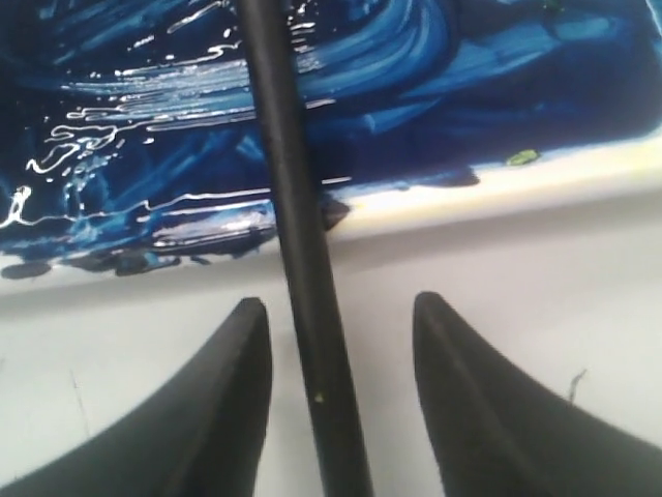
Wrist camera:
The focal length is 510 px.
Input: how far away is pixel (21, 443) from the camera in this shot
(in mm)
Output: That's 131 mm.
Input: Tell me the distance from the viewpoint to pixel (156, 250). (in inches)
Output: Estimated at 4.8 in.
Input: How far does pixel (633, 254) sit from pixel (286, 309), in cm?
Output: That's roughly 9.0 cm.
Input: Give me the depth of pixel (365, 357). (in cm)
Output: It's about 13.0 cm away.
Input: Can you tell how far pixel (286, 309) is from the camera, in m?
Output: 0.134 m, roughly.
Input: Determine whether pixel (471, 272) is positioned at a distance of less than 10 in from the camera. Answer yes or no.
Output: yes
